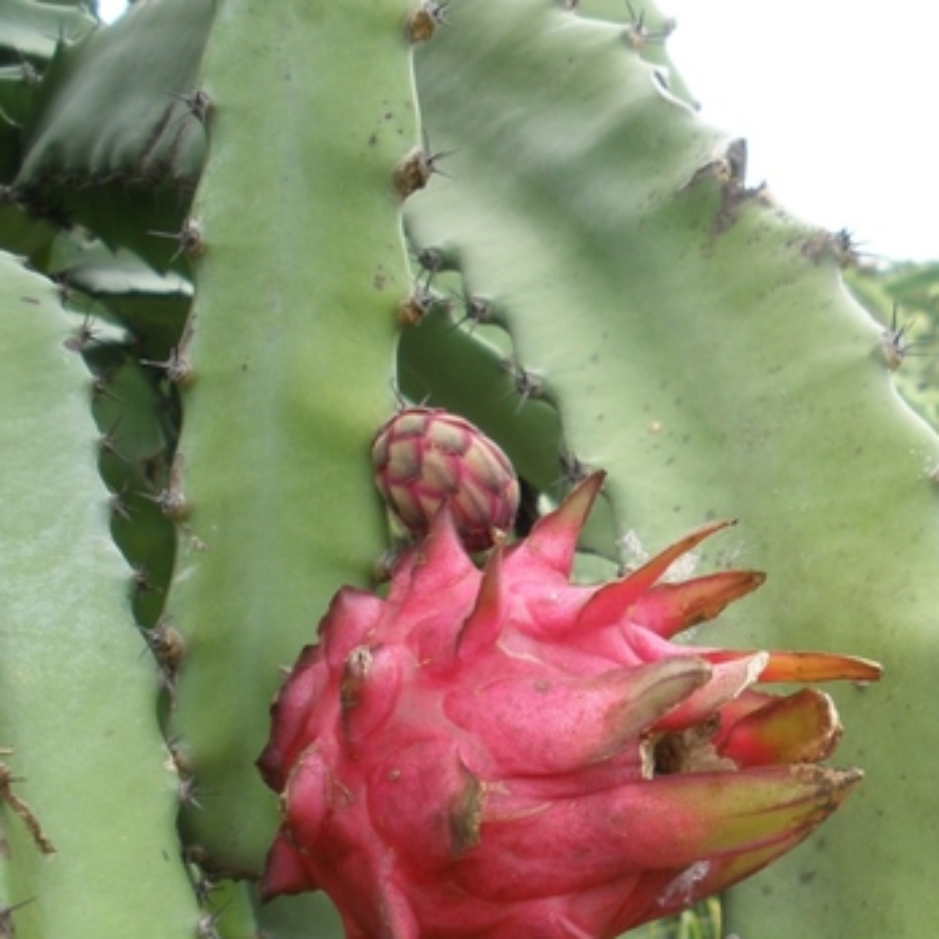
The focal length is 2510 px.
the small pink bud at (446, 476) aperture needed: 3.8 centimetres
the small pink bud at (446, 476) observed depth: 57.4 centimetres
